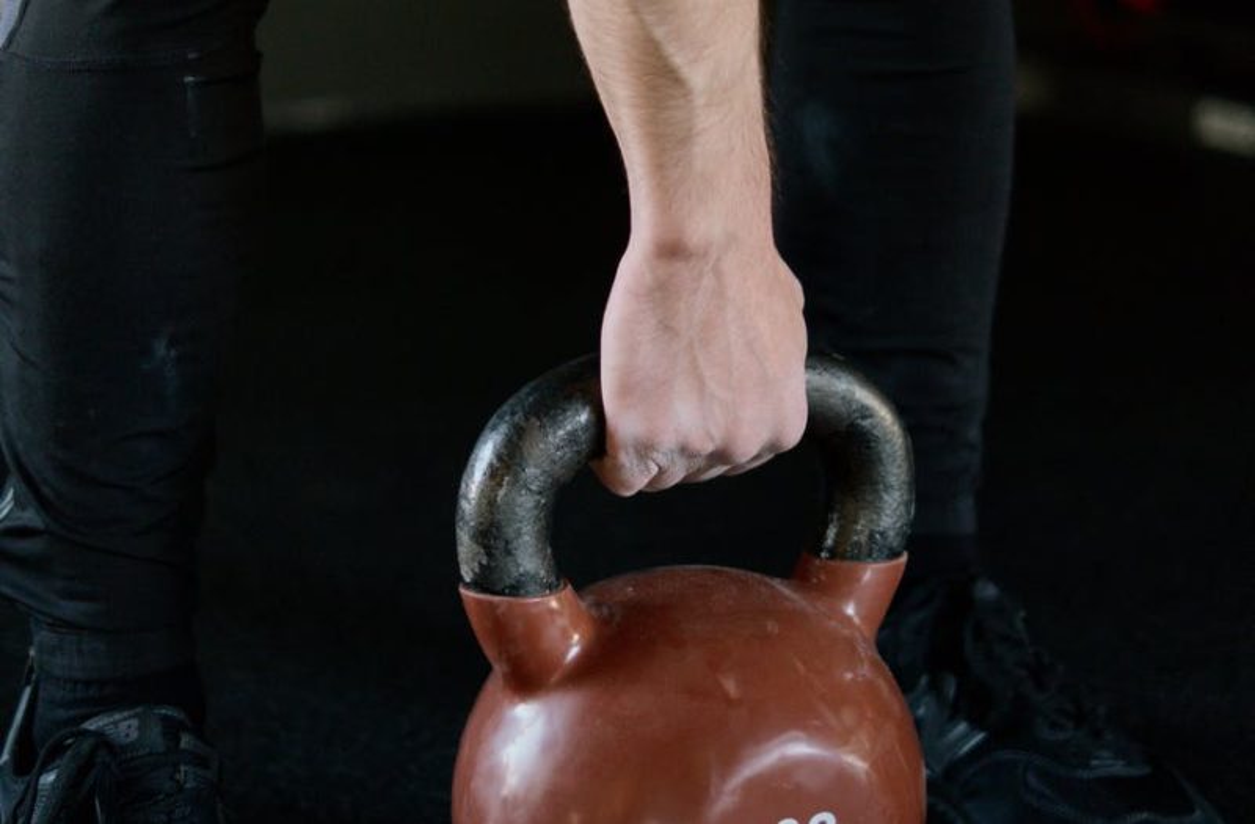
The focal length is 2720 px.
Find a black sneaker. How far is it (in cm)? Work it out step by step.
Position in the image: (1015, 722)
Edges: (890, 616), (1219, 823)
Size in pixels = √((1219 − 890)² + (823 − 616)²) = 389 px
True size ≈ 19.5 cm
Distance = focal length × true size ÷ size in pixels = 2720 × 19.5 ÷ 389 = 136.3 cm
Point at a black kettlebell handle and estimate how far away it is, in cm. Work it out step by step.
Position in the image: (579, 437)
Edges: (460, 490), (909, 455)
Size in pixels = √((909 − 460)² + (490 − 455)²) = 450 px
True size ≈ 19.0 cm
Distance = focal length × true size ÷ size in pixels = 2720 × 19.0 ÷ 450 = 114.8 cm
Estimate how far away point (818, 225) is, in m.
1.42
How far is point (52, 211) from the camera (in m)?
1.23
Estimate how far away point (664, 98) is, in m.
1.09
